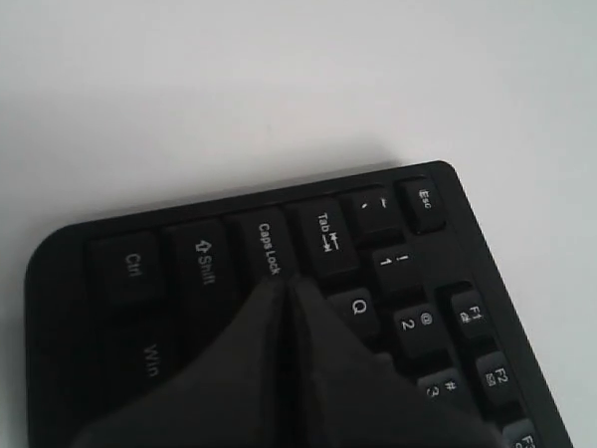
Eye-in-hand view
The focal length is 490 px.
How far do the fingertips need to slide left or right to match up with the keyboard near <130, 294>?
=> 4.0 cm left
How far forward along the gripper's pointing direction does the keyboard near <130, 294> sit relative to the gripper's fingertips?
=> 1.2 cm
